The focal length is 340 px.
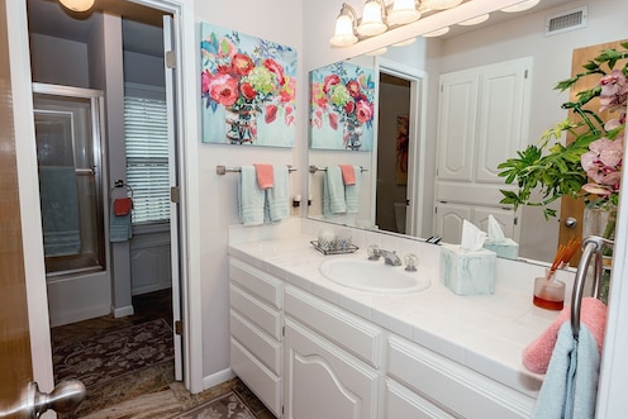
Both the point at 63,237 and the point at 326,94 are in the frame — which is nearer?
the point at 326,94

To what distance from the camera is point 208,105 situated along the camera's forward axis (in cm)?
186

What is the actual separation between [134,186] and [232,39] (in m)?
2.21

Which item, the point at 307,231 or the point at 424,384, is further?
the point at 307,231

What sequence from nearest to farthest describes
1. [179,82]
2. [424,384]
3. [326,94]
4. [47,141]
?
[424,384] → [179,82] → [326,94] → [47,141]

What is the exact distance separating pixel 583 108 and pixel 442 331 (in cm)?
85

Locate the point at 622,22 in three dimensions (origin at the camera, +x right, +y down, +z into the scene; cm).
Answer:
(96, -58, 106)

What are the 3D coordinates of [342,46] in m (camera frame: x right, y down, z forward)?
(0.16, -0.90, 1.88)

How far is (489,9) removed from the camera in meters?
1.34

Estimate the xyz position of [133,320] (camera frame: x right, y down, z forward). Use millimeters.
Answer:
(-1508, 928, 2878)

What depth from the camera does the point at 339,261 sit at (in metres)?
1.71

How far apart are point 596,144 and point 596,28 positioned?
547 mm

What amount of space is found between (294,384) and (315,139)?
140 cm

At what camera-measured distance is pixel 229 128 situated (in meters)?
1.94

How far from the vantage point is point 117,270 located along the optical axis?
2924 millimetres

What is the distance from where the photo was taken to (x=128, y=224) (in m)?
2.93

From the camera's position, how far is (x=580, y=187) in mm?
1058

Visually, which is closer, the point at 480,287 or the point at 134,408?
the point at 480,287

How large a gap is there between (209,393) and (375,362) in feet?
4.27

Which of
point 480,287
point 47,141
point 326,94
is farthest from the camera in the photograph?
point 47,141

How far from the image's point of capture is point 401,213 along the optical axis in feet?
5.84

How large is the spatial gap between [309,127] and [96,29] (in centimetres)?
207

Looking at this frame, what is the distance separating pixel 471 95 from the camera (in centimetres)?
145
